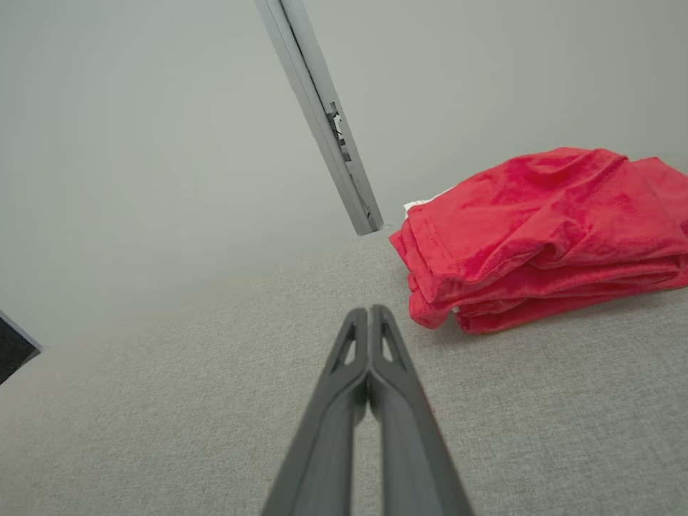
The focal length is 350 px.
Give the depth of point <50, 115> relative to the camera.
749mm
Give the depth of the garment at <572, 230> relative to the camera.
216mm
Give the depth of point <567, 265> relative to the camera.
222mm
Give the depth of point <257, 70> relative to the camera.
695mm
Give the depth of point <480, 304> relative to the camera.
233mm
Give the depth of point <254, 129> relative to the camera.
737mm
